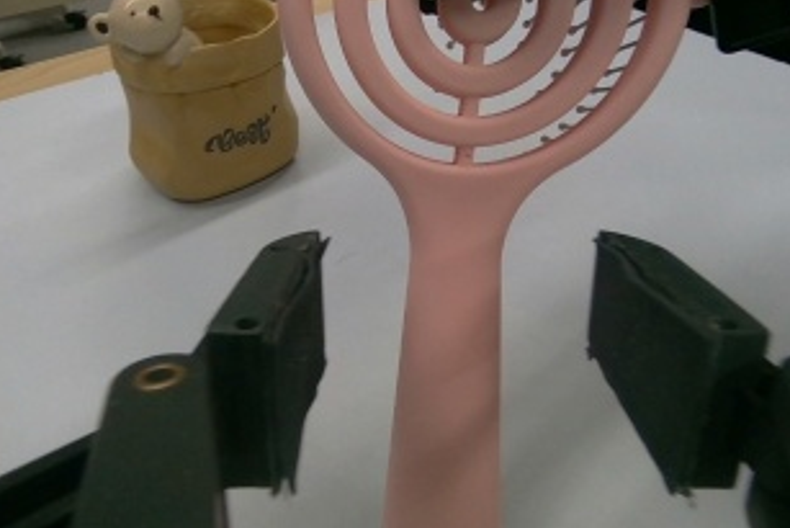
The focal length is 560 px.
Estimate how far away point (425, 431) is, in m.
0.119
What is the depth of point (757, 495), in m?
0.068
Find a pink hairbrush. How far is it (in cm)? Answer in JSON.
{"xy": [464, 189], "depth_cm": 11.1}
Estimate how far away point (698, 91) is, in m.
0.371
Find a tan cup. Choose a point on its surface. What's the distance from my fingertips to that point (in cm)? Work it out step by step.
Where the fingertips would meet: pixel (446, 279), depth: about 11.4 cm
Tan cup: pixel (212, 106), depth: about 25.0 cm
Forward = object depth - fingertip depth = 25.0 - 11.4 = 13.6 cm
Right of the fingertips: about -9.4 cm
Down from the fingertips: about -6.8 cm
Distance = sqrt(forward^2 + right^2 + down^2) = sqrt(13.6^2 + (-9.4)^2 + (-6.8)^2) = 17.9 cm
